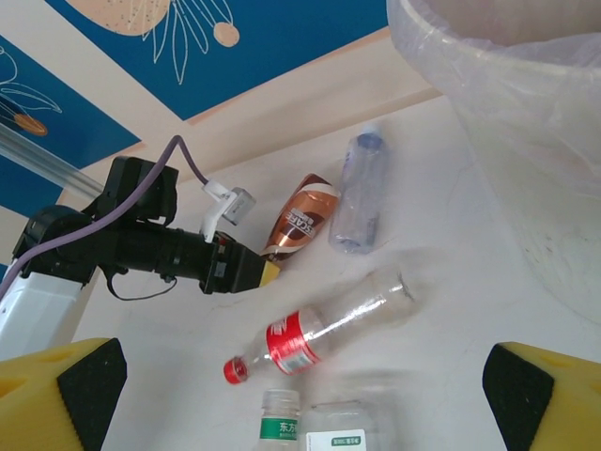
Operator: Is the bin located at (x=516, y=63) to the gripper's left or to its right? Answer in a sentence.
Robot: To reach the bin, the hand has to go right.
Operator: Question for the scene: gripper goes 2.4 centimeters ahead in its facing direction — is the bin still beyond it?
Robot: yes
Operator: Hey, is the bottle located at (x=299, y=340) within 16 centimeters of your fingertips right now?
Robot: no
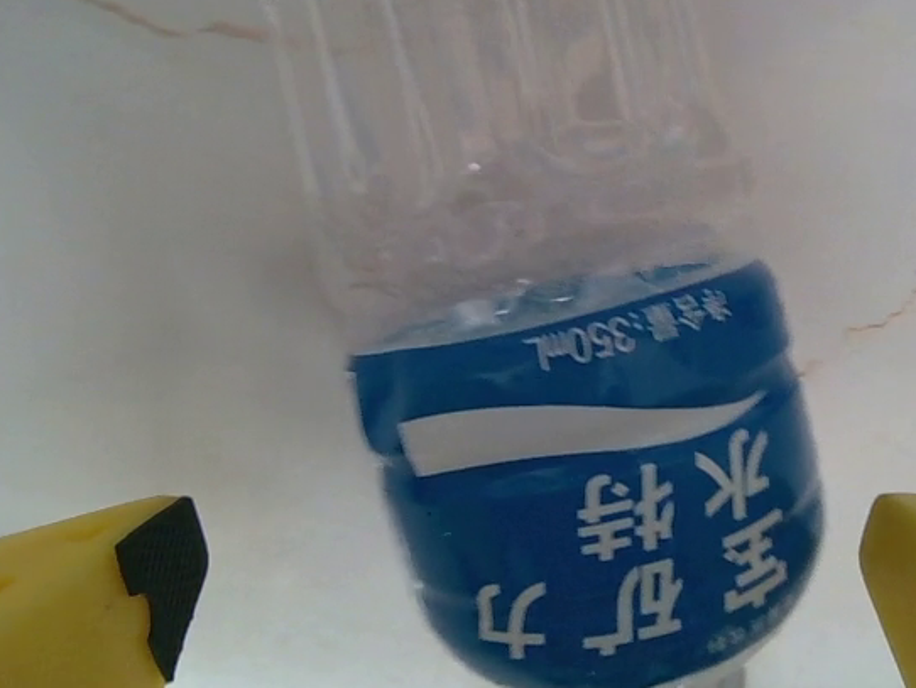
Operator: Hey, is the blue-labelled bottle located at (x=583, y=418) within 1 centimeter of your fingertips right now?
Robot: no
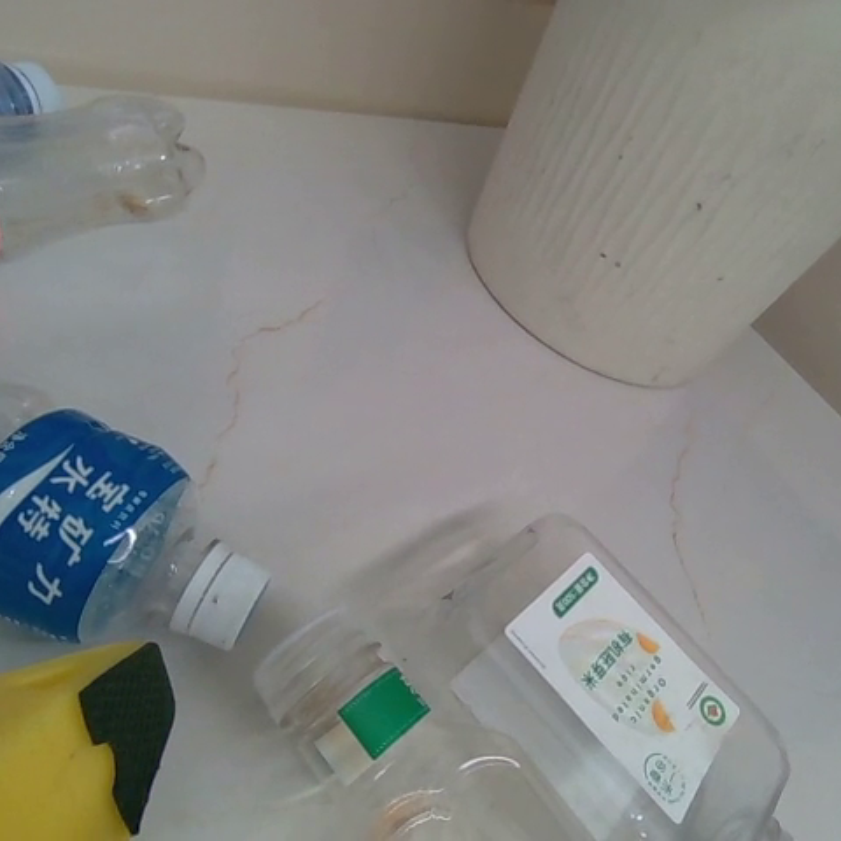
Operator: Hey, is the white cap located at (x=219, y=600) within 8 centimeters of your fingertips right now?
Robot: no
